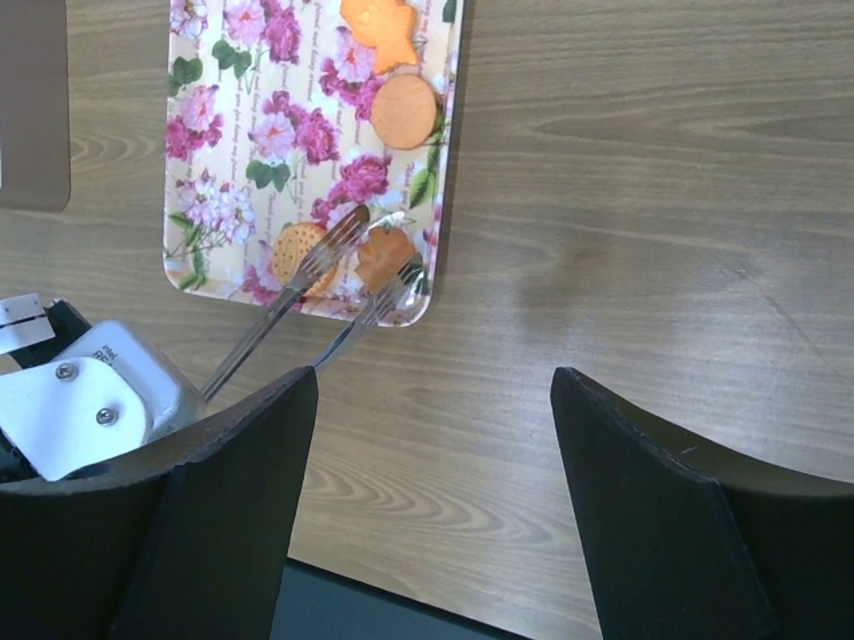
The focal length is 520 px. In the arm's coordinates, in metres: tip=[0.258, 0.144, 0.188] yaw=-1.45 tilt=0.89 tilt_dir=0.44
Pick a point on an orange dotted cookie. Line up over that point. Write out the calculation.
Orange dotted cookie: at (387, 250)
Where the gripper would land: (537, 337)
Offset right in the picture ≈ -0.088 m
Offset up in the picture ≈ 0.053 m
Picture right, in the arm's axes = (cos(yaw), sin(yaw)) = (cos(-1.45), sin(-1.45)) = (0.121, -0.993)
Picture up, in the arm's axes = (-sin(yaw), cos(yaw)) = (0.993, 0.121)
Move = offset right * picture right + offset up * picture up = -0.088 * (0.121, -0.993) + 0.053 * (0.993, 0.121) = (0.042, 0.094) m
Target = tip + move = (0.258, 0.144) + (0.042, 0.094) = (0.300, 0.238) m
Distance to move = sqrt(0.042^2 + 0.094^2) = 0.103 m
Lined up before the move (within 0.02 m)? 0.103 >= 0.02, so no
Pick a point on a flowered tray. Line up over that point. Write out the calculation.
Flowered tray: at (274, 146)
Where the gripper would land: (537, 337)
Offset right in the picture ≈ -0.175 m
Offset up in the picture ≈ 0.127 m
Picture right, in the arm's axes = (cos(yaw), sin(yaw)) = (cos(-1.45), sin(-1.45)) = (0.121, -0.993)
Picture up, in the arm's axes = (-sin(yaw), cos(yaw)) = (0.993, 0.121)
Move = offset right * picture right + offset up * picture up = -0.175 * (0.121, -0.993) + 0.127 * (0.993, 0.121) = (0.105, 0.189) m
Target = tip + move = (0.258, 0.144) + (0.105, 0.189) = (0.363, 0.333) m
Distance to move = sqrt(0.105^2 + 0.189^2) = 0.216 m
Lined up before the move (within 0.02 m)? 0.216 >= 0.02, so no
